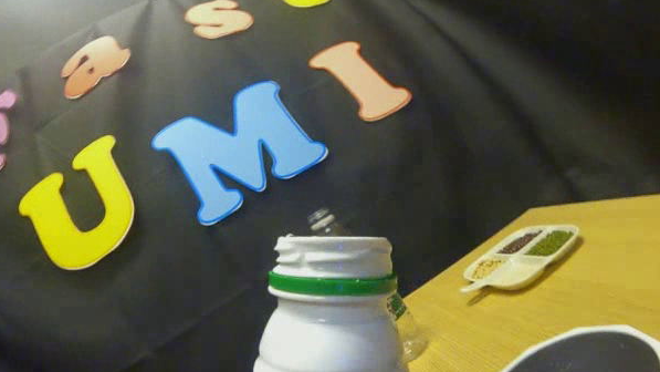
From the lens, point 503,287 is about 38.2 cm away.
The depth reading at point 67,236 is 69.4 cm.
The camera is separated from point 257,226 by 76.3 cm.
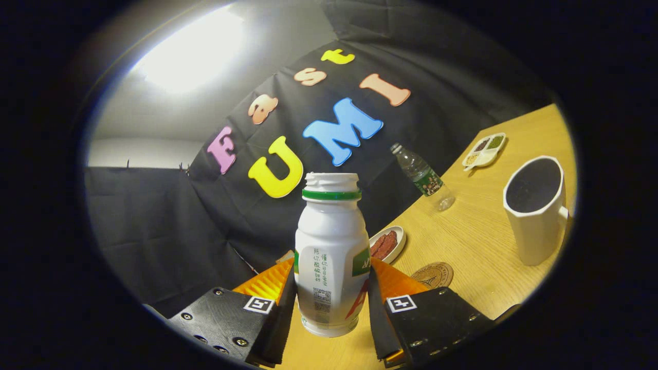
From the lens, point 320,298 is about 9.2 cm away.
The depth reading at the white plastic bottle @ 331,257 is 8.8 cm.
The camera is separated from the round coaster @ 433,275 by 17.5 cm.
